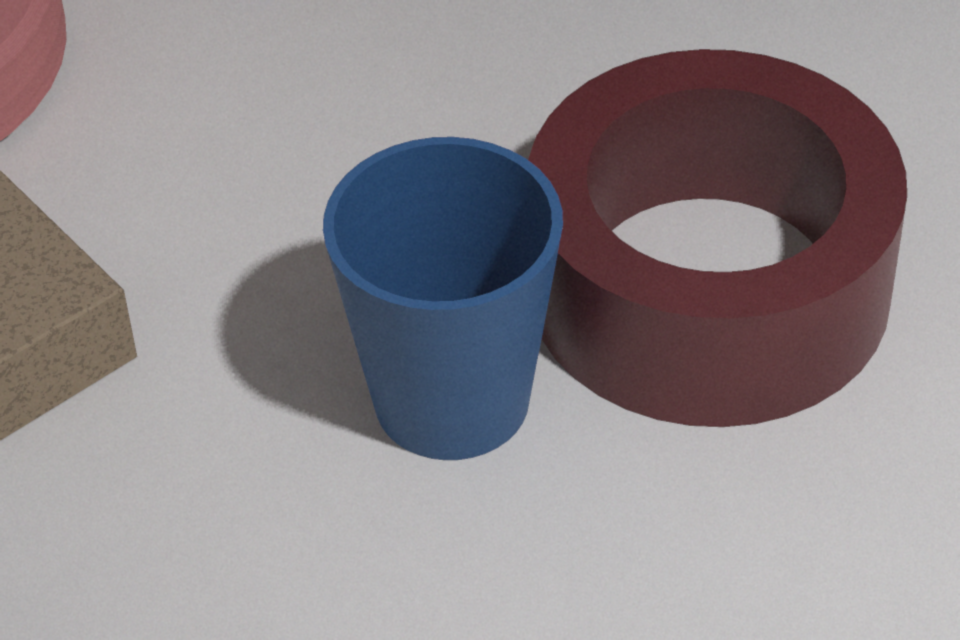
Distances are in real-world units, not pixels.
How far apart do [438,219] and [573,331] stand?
52 millimetres

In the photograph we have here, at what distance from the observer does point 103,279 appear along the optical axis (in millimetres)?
710

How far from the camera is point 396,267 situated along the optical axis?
0.703m

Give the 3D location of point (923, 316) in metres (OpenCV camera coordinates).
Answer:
(0.135, -0.001, 0.735)

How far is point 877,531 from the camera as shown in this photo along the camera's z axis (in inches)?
26.84

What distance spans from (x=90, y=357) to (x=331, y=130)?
0.127 m

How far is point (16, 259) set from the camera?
0.716m

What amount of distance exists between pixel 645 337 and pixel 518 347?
0.133 ft

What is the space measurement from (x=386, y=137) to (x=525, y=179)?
127 mm

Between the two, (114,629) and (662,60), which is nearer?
(114,629)

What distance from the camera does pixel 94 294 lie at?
2.317ft

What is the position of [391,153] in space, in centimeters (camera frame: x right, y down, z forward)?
(-2.5, -4.7, 67.8)

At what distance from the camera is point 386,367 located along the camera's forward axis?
2.202 feet

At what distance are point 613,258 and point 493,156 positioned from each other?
0.046 meters

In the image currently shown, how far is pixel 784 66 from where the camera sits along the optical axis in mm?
740

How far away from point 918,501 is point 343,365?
0.175m

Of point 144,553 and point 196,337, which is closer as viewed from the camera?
point 144,553

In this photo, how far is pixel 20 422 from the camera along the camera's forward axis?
0.712 meters

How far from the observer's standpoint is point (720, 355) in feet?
2.245

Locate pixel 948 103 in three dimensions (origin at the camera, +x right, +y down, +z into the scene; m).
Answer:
(0.154, -0.071, 0.797)

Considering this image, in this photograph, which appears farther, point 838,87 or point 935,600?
point 838,87
